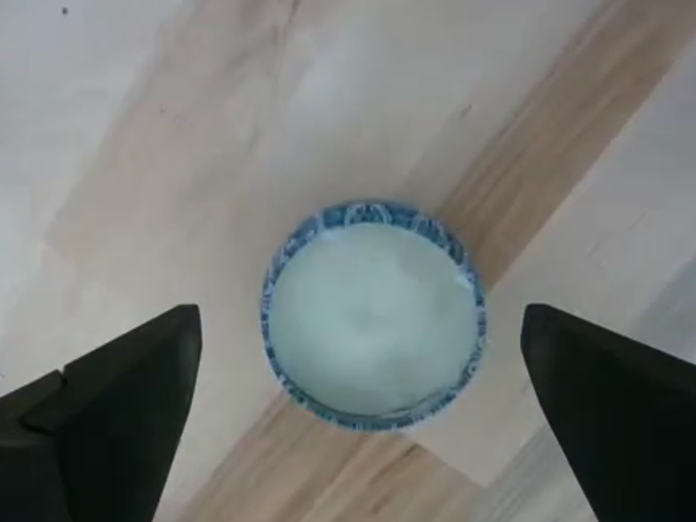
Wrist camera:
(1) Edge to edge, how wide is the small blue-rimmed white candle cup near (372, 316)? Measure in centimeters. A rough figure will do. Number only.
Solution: 6
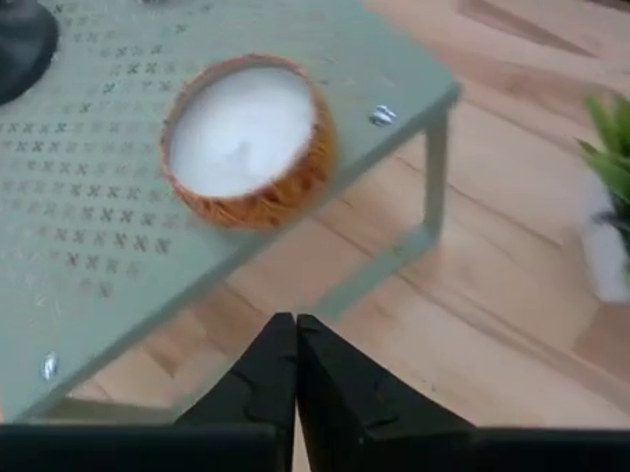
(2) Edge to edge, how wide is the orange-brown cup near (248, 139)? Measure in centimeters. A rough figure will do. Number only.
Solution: 7
